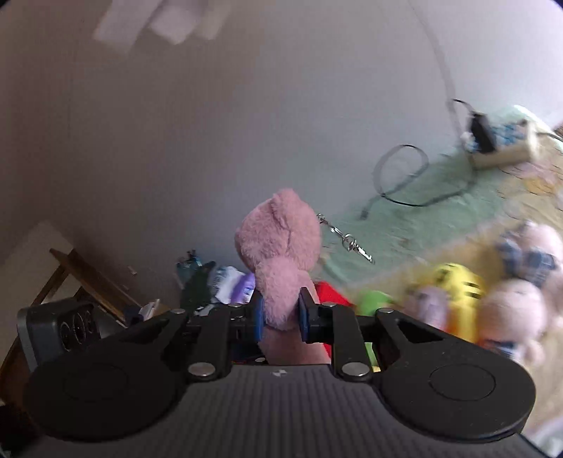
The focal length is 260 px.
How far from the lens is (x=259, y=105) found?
62.7 cm

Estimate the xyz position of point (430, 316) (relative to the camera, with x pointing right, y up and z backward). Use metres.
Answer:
(0.158, -0.093, -0.239)

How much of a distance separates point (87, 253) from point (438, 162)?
8.715ft

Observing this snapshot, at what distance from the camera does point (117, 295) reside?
7.036 ft

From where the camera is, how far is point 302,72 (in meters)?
0.535

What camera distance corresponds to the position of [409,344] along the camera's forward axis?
0.208 feet

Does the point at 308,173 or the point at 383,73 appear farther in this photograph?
the point at 308,173

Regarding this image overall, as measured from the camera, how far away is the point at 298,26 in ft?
1.500

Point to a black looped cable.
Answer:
(401, 176)

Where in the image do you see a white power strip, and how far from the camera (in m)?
(500,155), 0.337 m

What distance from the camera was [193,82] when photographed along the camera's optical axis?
0.626 metres

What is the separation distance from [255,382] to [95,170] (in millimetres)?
1421

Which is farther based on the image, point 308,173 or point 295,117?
point 308,173

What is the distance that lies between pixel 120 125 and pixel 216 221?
21.62 inches

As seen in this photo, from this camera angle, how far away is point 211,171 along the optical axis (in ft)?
2.723

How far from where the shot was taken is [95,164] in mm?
1025

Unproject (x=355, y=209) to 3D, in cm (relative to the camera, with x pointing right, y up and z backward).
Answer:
(20.6, 5.6, -72.8)

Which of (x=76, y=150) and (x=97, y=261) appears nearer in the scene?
(x=76, y=150)

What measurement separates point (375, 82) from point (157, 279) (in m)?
1.643
